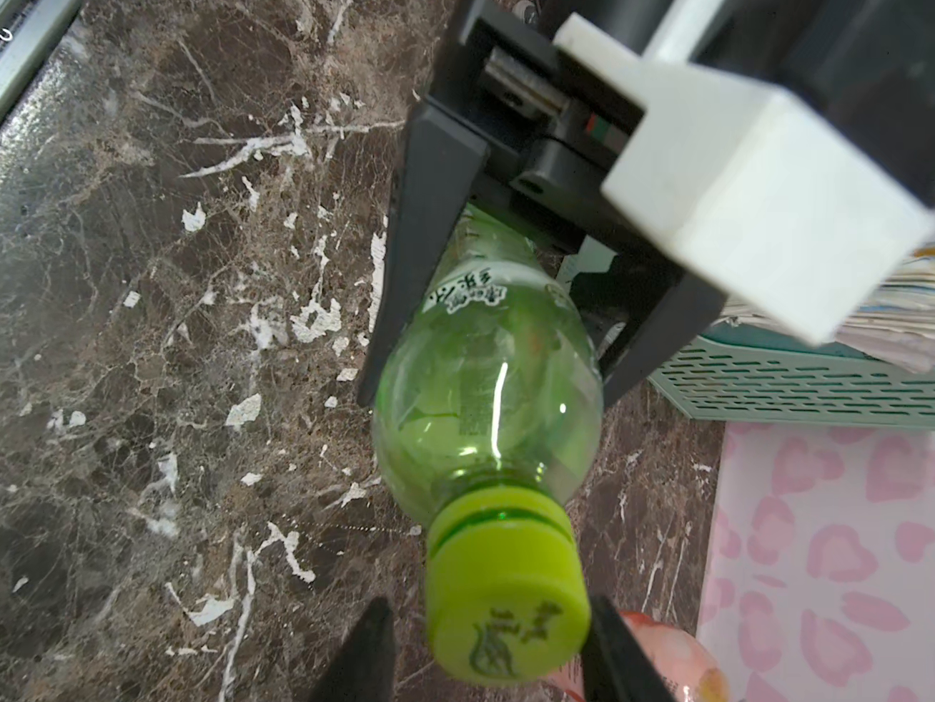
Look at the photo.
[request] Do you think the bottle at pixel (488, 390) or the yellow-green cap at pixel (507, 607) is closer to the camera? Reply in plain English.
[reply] Looks like the yellow-green cap.
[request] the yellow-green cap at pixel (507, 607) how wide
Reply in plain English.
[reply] It's about 27 mm across.
